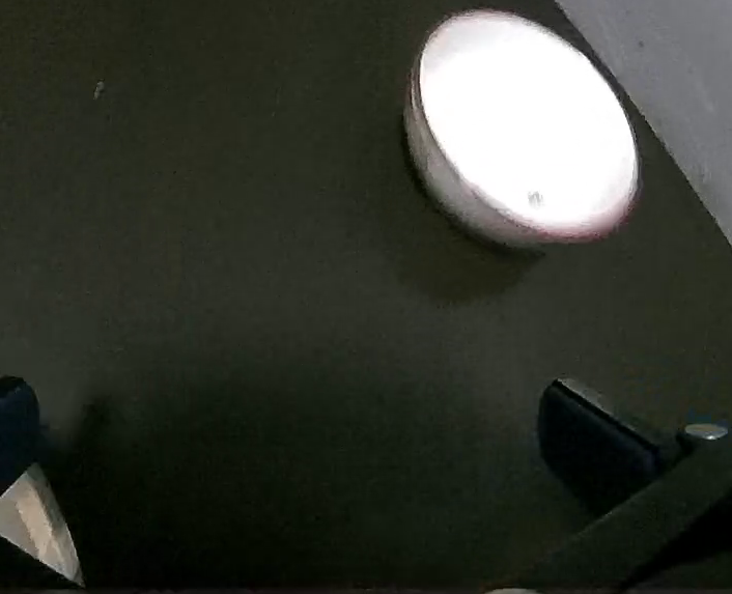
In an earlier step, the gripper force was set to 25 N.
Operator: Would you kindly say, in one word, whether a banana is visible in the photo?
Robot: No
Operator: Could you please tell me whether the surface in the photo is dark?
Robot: Yes, it is dark.
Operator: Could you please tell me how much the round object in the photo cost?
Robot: I can't tell its price.
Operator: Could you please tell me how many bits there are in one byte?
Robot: Eight bits.
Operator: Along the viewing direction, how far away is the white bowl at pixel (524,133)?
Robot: 256 mm
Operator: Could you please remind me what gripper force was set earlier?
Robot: It was 25 N.
